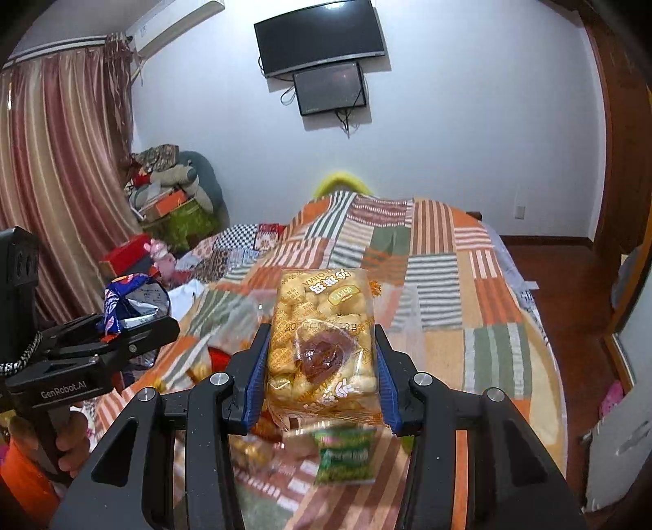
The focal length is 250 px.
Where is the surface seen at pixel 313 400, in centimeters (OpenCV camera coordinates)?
(-0.2, 4.9, 8.7)

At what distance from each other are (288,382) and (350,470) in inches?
6.45

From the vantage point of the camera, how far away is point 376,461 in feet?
0.642

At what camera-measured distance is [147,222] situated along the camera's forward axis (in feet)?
4.724

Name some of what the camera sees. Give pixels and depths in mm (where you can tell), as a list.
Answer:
- blue bag (135,302): 134 mm
- green snack packet (346,457): 181 mm
- curtain (61,184)

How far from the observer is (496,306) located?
0.343 meters

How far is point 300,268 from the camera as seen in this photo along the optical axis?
61.3 cm

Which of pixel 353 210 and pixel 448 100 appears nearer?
pixel 353 210

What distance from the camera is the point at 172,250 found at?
4.956 feet

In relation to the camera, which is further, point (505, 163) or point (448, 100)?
point (505, 163)

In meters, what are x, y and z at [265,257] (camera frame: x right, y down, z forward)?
(-0.150, -0.039, 0.708)

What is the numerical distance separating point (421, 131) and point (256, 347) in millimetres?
1556

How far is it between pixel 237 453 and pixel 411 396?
0.221 m

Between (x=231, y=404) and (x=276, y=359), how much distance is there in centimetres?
3.1

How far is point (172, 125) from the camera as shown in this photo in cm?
151.7

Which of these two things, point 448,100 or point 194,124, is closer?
point 448,100

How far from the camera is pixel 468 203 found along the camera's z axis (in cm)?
139.7

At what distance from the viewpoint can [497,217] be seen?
1381mm
